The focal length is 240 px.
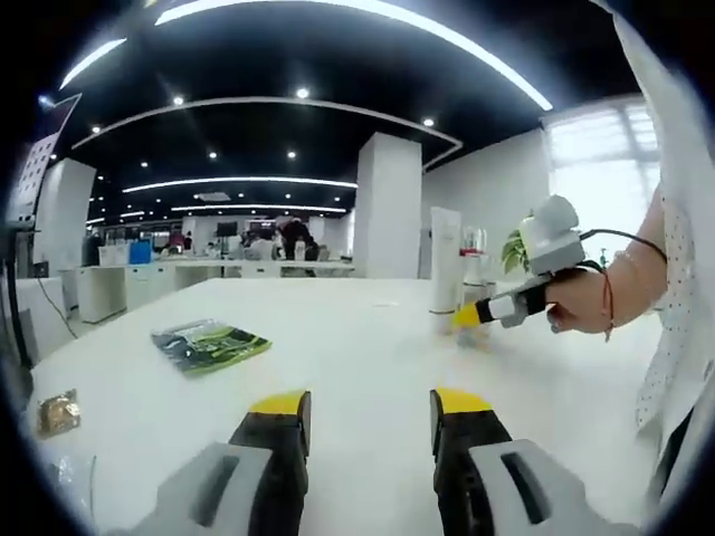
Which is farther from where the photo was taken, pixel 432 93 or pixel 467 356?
pixel 432 93

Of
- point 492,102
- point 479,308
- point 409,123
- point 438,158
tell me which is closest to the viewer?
point 479,308

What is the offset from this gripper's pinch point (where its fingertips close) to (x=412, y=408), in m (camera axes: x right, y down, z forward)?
(0.036, 0.043, 0.032)

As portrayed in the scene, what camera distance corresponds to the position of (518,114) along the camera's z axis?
65.48 inches

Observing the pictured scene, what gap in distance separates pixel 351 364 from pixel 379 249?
2.574m

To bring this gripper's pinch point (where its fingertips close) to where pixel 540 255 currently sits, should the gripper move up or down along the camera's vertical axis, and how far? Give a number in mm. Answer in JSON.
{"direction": "up", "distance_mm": 76}

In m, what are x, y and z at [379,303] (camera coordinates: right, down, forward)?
(0.027, 0.049, 0.547)

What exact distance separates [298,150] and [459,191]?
8.260ft

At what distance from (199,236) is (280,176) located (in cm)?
254.0

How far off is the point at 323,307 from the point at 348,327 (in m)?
0.135

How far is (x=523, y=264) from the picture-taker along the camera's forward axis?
915mm

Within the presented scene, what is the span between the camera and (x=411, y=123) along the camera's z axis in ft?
7.558

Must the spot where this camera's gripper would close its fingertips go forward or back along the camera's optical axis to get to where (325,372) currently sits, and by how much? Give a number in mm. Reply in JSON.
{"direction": "forward", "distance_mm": 84}

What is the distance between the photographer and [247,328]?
11.88 inches

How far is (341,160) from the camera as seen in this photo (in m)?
3.540

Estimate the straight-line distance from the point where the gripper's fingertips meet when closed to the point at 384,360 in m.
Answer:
0.126

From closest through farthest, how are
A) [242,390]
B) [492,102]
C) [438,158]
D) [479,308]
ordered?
[242,390]
[479,308]
[492,102]
[438,158]

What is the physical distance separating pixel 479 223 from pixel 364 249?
4.869 feet

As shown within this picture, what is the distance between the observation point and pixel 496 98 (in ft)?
5.124

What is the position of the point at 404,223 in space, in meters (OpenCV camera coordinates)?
(0.458, -0.715, 2.832)

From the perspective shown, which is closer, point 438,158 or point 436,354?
point 436,354

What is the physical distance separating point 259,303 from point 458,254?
40.4 cm

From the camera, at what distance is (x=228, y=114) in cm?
204.4

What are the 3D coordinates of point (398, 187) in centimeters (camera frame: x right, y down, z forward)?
(37.9, -118.3, 276.6)

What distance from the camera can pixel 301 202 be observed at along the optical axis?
5.006 metres

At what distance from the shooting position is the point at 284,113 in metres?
2.239

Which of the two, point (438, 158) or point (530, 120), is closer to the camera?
point (530, 120)
